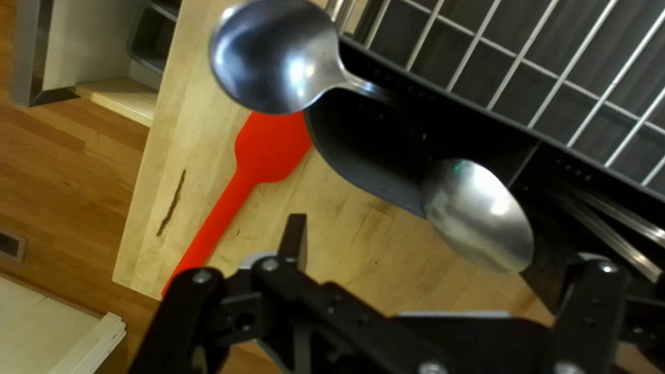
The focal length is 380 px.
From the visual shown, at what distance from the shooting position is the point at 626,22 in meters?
0.236

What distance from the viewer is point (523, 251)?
0.149 meters

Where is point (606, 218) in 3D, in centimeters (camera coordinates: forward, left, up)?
(20.3, -14.4, -1.6)

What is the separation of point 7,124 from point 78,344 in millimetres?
853

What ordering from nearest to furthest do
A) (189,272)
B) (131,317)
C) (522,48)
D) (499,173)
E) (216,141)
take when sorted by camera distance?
(189,272) < (499,173) < (522,48) < (216,141) < (131,317)

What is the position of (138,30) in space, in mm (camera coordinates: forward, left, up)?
(452, 233, 187)

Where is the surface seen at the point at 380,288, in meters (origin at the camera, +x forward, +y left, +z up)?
(0.374, -0.044, -0.098)

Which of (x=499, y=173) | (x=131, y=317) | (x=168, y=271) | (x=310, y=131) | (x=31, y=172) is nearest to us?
(x=310, y=131)

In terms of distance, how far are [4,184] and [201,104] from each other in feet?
5.271

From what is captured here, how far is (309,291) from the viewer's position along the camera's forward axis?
0.096 m

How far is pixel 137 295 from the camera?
1586 mm

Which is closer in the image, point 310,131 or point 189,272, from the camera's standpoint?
point 189,272

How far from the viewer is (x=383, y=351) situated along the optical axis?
0.240 ft

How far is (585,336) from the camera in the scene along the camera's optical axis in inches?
3.13

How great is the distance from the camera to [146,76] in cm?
50.7

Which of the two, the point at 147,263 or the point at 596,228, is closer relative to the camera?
the point at 596,228

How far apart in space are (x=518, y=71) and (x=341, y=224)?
19.0 cm

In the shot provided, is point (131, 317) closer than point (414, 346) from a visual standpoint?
No

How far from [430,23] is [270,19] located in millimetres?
158

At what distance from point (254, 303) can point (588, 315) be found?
0.283 feet

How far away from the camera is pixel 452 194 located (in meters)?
0.163

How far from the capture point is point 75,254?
1.538 meters

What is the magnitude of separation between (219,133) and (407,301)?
0.783 ft
